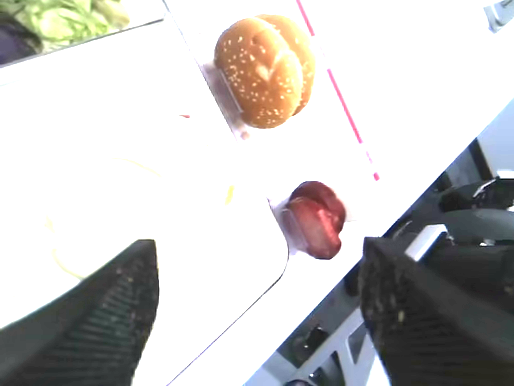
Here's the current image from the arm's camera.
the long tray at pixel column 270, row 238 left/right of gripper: right
